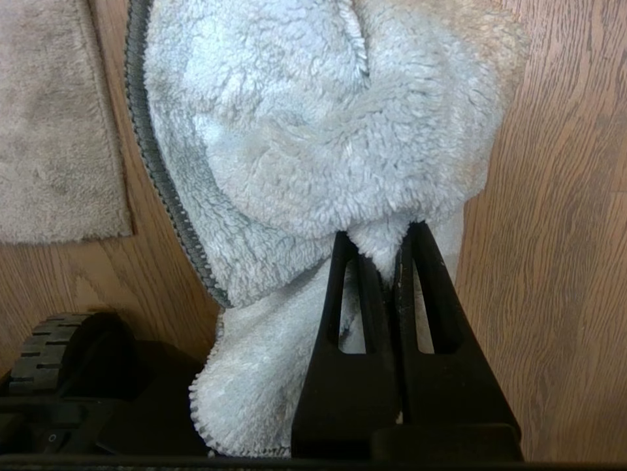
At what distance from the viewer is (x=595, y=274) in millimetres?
475

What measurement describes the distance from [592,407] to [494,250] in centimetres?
30.2

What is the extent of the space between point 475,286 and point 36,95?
0.503 metres

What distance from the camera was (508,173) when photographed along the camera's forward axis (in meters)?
0.433

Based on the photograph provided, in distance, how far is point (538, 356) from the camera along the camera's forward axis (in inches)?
20.74

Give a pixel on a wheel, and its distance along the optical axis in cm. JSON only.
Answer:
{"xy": [46, 352], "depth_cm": 44.1}

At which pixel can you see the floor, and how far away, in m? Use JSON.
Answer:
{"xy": [614, 229], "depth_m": 0.451}

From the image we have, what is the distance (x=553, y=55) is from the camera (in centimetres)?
38.5

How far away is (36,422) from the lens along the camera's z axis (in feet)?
1.213

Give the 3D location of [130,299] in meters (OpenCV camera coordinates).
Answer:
(-0.224, 0.078, 0.534)

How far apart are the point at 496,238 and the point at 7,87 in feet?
1.711

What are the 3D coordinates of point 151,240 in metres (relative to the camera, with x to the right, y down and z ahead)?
(-0.187, 0.005, 0.499)

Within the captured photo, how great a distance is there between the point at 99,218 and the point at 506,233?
44.9 centimetres

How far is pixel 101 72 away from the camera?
1.392 ft

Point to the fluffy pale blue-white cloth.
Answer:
[319, 118]

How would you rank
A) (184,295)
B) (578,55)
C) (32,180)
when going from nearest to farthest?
(578,55) < (32,180) < (184,295)

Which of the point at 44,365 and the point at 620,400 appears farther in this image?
the point at 620,400

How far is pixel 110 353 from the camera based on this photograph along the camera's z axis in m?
0.502

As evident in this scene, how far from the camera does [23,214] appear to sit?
46.3 centimetres

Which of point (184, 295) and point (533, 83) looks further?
point (184, 295)
